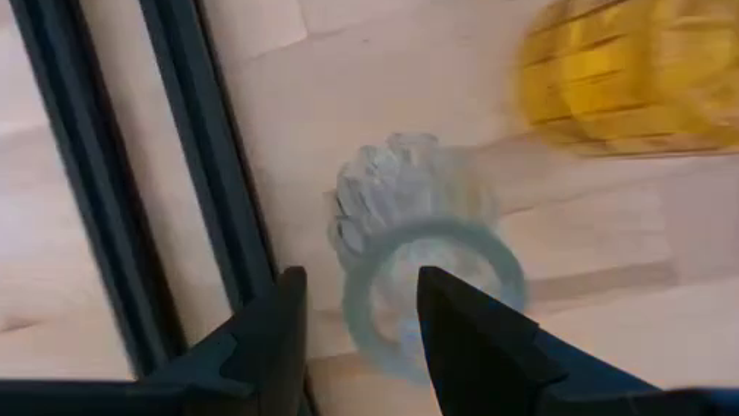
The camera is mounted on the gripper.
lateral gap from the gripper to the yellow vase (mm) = right: 70
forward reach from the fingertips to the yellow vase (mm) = 20
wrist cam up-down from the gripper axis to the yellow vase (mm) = up: 46
